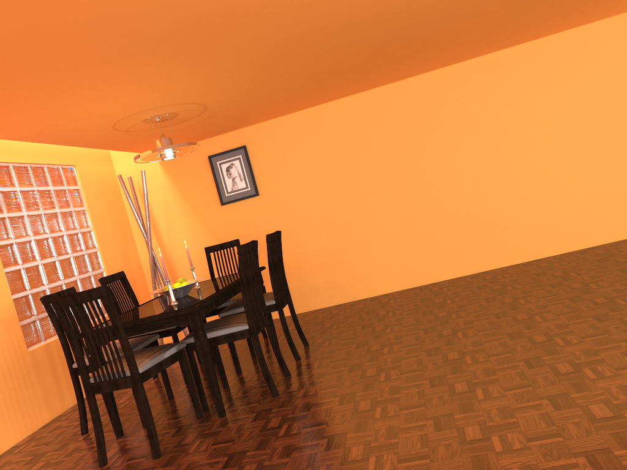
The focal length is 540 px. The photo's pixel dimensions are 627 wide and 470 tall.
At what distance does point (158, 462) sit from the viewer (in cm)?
234

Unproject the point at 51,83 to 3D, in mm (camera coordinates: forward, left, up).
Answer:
(2384, 1152, 665)

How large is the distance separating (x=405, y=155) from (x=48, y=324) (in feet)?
9.85

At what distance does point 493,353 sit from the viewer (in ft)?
8.49

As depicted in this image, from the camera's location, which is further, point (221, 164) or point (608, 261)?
point (221, 164)

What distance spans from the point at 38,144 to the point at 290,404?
9.28ft

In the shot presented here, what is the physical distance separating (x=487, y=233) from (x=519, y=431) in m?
2.88

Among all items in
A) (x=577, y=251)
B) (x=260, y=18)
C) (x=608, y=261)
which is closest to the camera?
(x=260, y=18)

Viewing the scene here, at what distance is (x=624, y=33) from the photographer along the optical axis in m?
4.18

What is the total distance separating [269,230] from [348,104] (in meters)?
1.29

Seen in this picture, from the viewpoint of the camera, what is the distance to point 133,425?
2951 mm

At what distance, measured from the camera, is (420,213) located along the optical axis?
15.0 ft

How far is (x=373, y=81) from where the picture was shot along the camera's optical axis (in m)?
4.23

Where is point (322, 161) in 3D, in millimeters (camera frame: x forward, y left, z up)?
(4679, -82, 636)

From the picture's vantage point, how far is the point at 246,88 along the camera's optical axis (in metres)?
3.39

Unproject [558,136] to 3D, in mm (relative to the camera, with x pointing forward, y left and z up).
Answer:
(4336, -1953, 785)

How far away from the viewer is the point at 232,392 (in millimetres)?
3057

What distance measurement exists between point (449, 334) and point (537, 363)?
2.52ft

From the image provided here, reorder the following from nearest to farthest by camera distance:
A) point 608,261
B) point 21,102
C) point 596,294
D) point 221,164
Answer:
point 21,102, point 596,294, point 608,261, point 221,164

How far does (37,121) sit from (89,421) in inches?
69.1

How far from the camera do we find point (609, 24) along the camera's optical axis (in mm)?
4194

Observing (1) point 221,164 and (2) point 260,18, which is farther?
(1) point 221,164

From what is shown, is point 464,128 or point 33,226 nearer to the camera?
point 33,226
